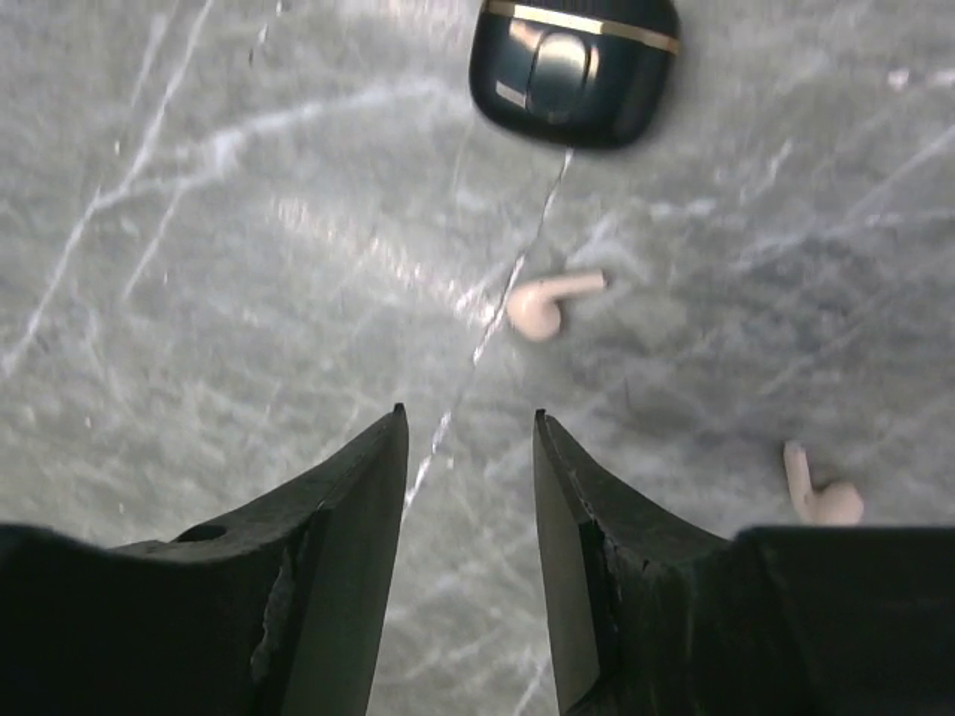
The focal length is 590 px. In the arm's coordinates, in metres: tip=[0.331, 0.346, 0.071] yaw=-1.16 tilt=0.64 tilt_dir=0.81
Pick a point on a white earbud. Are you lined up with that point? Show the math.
White earbud: pixel (833, 506)
Spot straight below the gripper: (520, 363)
Gap right in the picture ≈ 0.101 m
Gap up in the picture ≈ -0.038 m
Picture right, in the arm's axes = (cos(yaw), sin(yaw)) = (cos(-1.16), sin(-1.16)) = (0.399, -0.917)
Picture up, in the arm's axes = (-sin(yaw), cos(yaw)) = (0.917, 0.399)
Move = gap right · picture right + gap up · picture up = 0.101 · (0.399, -0.917) + (-0.038) · (0.917, 0.399) = (0.005, -0.108) m
Goal = tip + move = (0.331, 0.346) + (0.005, -0.108) = (0.336, 0.238) m
Length of the move = √(0.005² + (-0.108)²) = 0.108 m
Lined up (within 0.02 m)? 0.108 ≥ 0.02, so no
